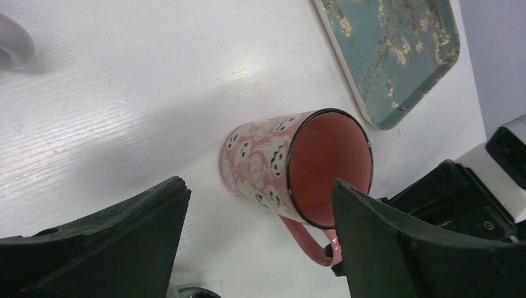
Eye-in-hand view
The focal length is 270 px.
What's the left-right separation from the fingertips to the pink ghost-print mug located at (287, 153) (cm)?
Looks like 1.8 cm to the right.
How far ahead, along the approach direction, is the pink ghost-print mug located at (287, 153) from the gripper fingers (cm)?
2.6 cm forward.
